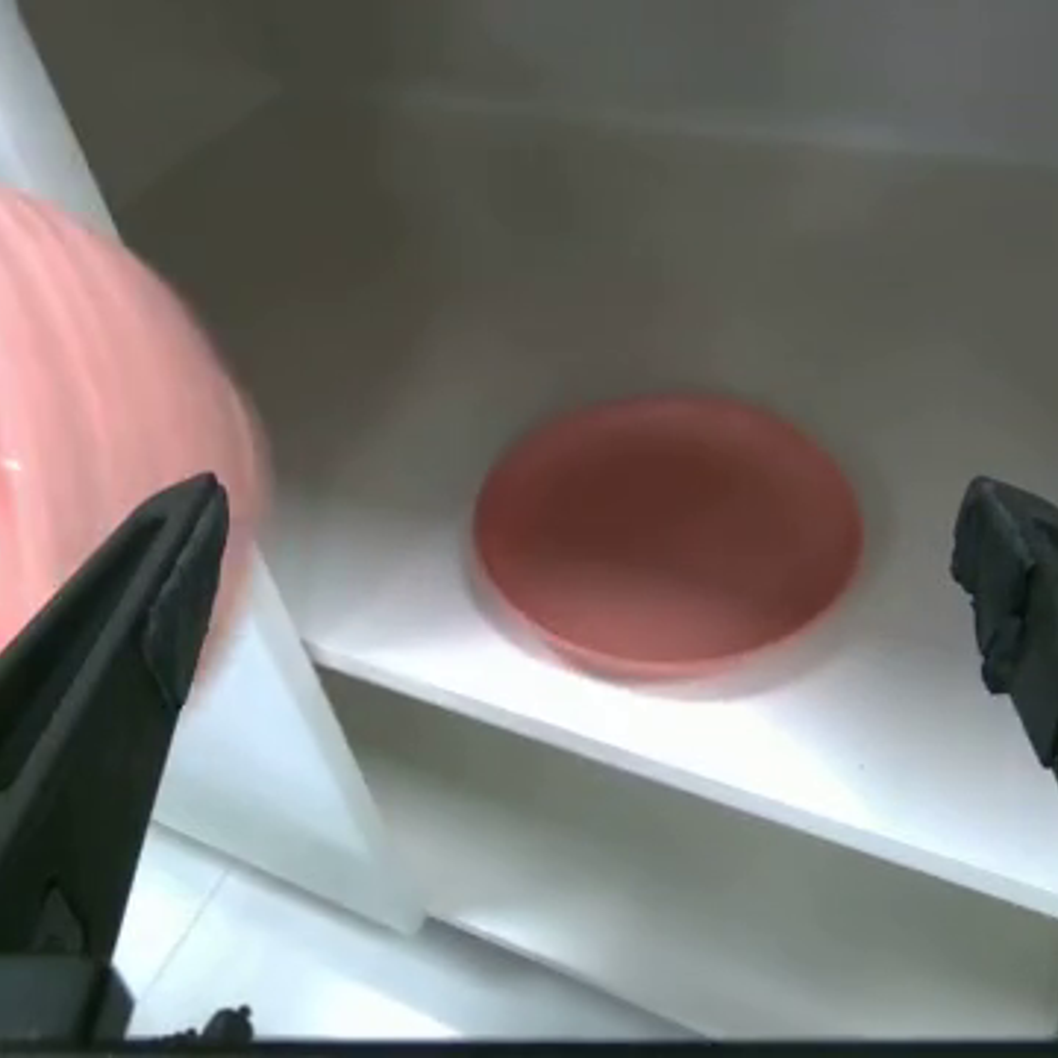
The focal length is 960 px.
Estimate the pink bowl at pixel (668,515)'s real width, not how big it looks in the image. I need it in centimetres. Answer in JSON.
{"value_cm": 15.6}
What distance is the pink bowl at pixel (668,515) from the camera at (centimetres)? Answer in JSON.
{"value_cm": 40.4}
